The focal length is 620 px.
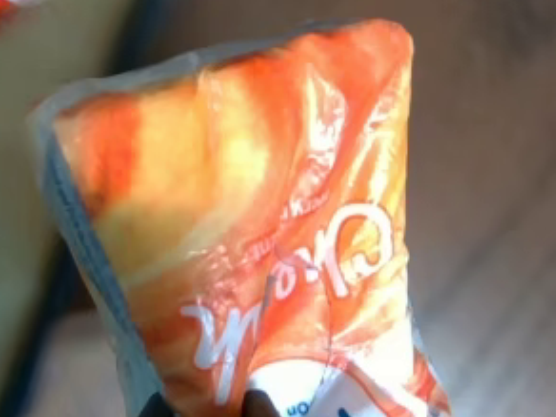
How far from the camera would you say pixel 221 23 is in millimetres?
154

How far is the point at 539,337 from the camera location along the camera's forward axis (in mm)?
187

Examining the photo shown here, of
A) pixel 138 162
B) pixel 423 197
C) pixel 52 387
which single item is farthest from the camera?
pixel 423 197

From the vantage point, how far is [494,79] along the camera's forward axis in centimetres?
17.9

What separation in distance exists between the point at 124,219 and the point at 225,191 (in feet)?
0.045

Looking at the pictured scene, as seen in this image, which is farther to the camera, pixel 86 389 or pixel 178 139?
pixel 86 389

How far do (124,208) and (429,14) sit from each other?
12.3cm

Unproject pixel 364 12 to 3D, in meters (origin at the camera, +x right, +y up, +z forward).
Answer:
(0.022, 0.051, 0.166)

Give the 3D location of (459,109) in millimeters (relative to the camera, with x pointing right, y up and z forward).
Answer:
(49, 27, 176)

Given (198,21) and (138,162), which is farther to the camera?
(198,21)

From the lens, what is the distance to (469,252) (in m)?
0.179

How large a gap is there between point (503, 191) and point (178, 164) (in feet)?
0.417

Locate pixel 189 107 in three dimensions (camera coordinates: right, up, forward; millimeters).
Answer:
(-12, 13, 79)

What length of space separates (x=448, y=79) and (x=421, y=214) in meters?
0.037

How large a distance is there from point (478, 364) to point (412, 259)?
3.7cm

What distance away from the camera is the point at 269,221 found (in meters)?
0.087

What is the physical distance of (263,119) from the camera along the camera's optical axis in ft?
0.277

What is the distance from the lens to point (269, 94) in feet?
0.280

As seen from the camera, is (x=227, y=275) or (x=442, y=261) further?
(x=442, y=261)

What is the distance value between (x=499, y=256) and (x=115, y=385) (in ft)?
0.364

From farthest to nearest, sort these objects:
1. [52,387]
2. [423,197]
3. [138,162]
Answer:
[423,197], [52,387], [138,162]

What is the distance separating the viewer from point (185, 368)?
80 mm

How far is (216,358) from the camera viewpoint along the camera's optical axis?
0.082 m
